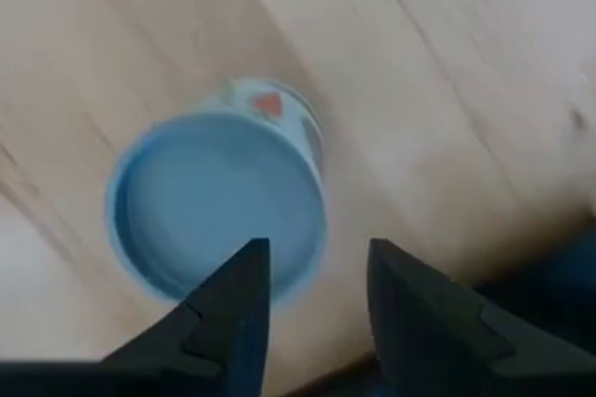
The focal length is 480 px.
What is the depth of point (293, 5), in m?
0.194
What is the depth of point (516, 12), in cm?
18.5
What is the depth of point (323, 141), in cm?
21.1
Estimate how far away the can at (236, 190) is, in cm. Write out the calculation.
True size ~ 6.0 cm
Edges: (109, 190), (321, 190)
Apparent size = 321 - 109 = 212 px
Depth = focal length * true size / apparent size = 480 * 6.0 / 212 = 13.6 cm
